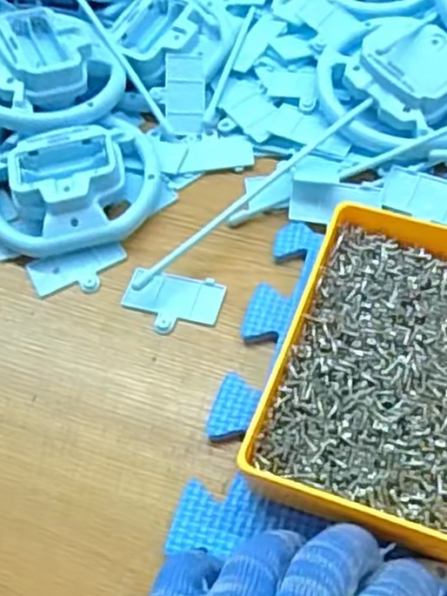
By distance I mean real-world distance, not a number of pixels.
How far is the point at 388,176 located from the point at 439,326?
0.12m

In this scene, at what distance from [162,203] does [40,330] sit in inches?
4.08

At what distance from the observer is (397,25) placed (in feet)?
1.41

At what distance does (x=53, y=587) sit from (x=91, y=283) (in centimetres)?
16.0

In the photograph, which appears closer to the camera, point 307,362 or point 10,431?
point 307,362

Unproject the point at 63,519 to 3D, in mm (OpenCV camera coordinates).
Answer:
(-72, 100, 313)

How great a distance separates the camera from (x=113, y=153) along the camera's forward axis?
0.40 meters

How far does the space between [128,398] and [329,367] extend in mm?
104

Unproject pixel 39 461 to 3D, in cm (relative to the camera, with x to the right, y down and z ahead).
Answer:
(-8.7, 7.8, 33.0)

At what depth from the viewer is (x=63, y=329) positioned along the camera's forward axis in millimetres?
373

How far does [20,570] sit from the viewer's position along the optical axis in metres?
0.30

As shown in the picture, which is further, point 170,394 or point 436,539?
point 170,394

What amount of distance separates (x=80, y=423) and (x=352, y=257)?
15.5 cm

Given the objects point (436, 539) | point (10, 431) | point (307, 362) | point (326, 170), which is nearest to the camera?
point (436, 539)

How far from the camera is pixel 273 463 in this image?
0.917 ft

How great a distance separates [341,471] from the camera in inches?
10.90

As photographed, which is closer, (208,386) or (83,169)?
(208,386)

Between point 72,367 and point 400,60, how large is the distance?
0.850 feet

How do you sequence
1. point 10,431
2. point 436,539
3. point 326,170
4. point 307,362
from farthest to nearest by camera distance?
point 326,170, point 10,431, point 307,362, point 436,539

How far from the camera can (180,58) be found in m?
0.46

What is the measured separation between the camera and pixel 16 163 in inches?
15.82

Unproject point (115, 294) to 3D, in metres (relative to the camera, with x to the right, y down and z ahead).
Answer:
(-0.060, -0.002, 0.385)

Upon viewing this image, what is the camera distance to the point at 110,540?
307 mm
